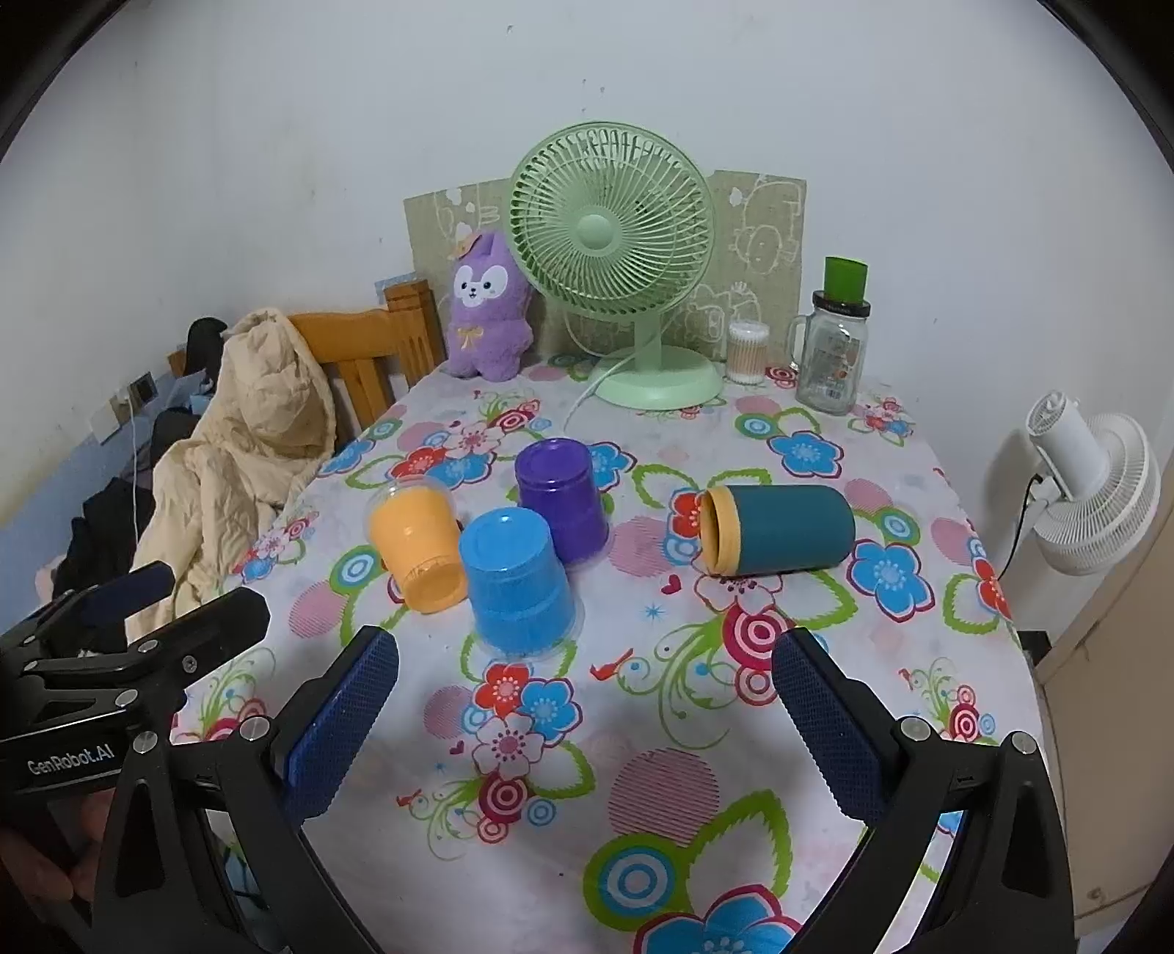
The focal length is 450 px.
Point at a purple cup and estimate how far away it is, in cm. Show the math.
Position in the image: (556, 475)
Edges: (545, 439), (575, 563)
Size in the image = sqrt((575 - 545)**2 + (563 - 439)**2) = 128 px
Actual size ~ 9.2 cm
Depth = focal length * actual size / size in the image = 450 * 9.2 / 128 = 32.3 cm
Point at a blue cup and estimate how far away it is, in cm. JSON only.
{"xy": [519, 591], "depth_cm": 24.4}
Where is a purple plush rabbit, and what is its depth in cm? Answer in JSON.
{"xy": [486, 336], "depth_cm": 58.5}
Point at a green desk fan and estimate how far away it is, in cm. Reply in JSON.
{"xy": [609, 216], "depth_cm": 35.5}
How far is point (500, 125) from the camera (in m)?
0.47
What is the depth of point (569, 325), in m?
0.65
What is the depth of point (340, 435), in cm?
86.9
